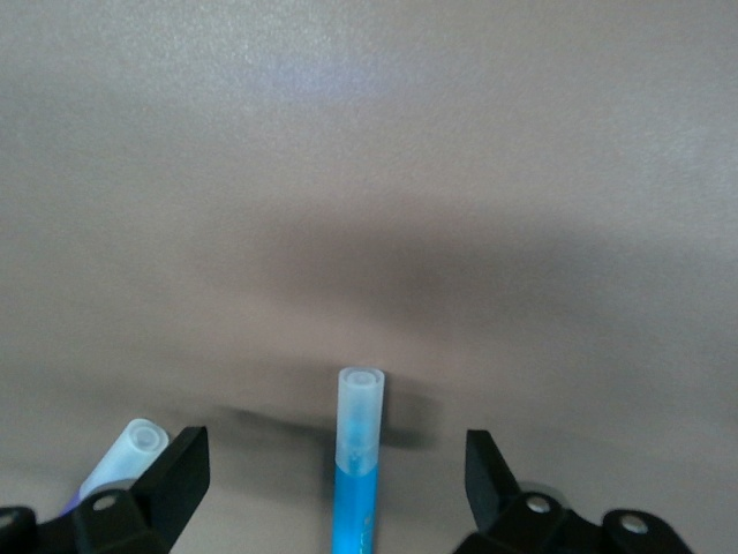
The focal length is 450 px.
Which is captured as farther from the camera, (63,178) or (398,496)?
(398,496)

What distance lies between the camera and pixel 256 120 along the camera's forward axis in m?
0.135

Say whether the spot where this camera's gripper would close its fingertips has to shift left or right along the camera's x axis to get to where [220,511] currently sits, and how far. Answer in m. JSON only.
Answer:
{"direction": "left", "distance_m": 0.049}

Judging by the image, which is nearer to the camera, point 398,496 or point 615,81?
point 615,81

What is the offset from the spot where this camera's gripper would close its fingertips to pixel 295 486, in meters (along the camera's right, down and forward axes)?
(-0.018, 0.020, 0.007)

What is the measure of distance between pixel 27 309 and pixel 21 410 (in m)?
0.041

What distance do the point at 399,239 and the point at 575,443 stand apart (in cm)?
10.0

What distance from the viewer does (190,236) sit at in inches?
5.71

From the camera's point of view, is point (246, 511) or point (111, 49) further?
point (246, 511)

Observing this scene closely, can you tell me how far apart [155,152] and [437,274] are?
0.319ft

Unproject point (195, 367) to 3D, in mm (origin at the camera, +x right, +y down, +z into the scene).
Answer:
(-62, 31, 158)

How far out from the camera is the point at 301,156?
5.43 inches

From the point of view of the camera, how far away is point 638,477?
0.166 meters

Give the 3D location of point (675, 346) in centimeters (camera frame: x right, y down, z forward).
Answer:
(10.4, 2.3, 15.2)

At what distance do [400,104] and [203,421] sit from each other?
130 mm

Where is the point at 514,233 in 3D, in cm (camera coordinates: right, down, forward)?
(4.6, -1.4, 14.3)

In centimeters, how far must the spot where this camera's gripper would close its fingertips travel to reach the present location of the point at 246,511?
5.1

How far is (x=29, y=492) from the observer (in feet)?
0.567

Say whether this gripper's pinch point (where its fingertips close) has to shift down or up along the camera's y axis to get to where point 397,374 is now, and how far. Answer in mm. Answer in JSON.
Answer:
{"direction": "up", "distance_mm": 26}

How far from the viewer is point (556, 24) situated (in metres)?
0.127

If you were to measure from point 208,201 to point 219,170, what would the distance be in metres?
0.011

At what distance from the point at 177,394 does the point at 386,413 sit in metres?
0.076

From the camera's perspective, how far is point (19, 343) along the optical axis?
0.156 metres

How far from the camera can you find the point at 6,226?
146 millimetres

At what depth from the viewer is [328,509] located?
0.173 metres
